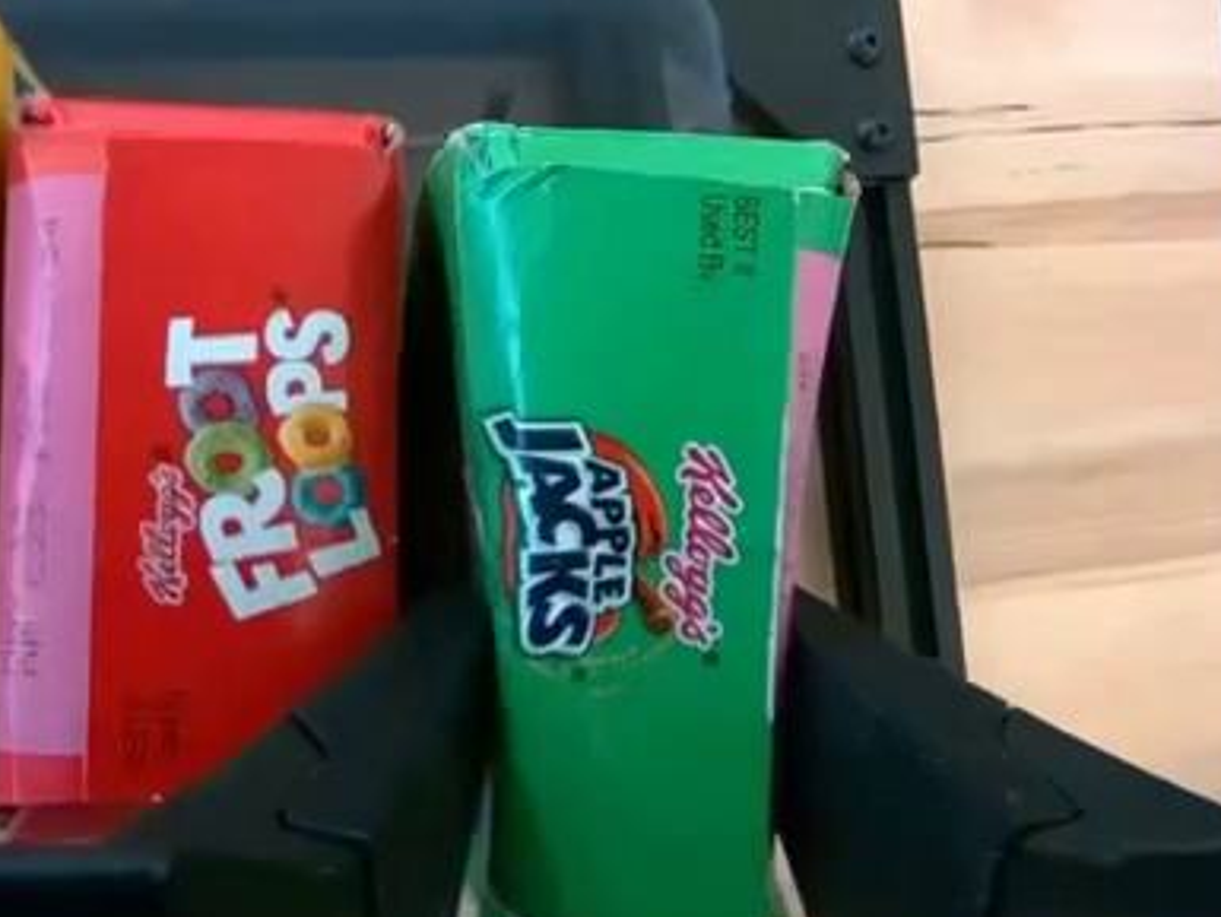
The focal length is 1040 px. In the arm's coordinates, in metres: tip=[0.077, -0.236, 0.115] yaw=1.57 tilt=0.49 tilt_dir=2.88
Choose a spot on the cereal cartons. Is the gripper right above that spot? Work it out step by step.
Cereal cartons: at (623, 531)
Where the gripper would land: (639, 634)
Offset right in the picture ≈ -0.008 m
Offset up in the picture ≈ 0.009 m
Picture right, in the arm's axes = (cos(yaw), sin(yaw)) = (cos(1.57), sin(1.57)) = (0.001, 1.000)
Picture up, in the arm's axes = (-sin(yaw), cos(yaw)) = (-1.000, 0.001)
Move = offset right * picture right + offset up * picture up = -0.008 * (0.001, 1.000) + 0.009 * (-1.000, 0.001) = (-0.009, -0.008) m
Target = tip + move = (0.077, -0.236) + (-0.009, -0.008) = (0.068, -0.244) m
Length of the move = sqrt((-0.009)^2 + (-0.008)^2) = 0.012 m
Lined up (within 0.02 m)? 0.012 < 0.02, so yes
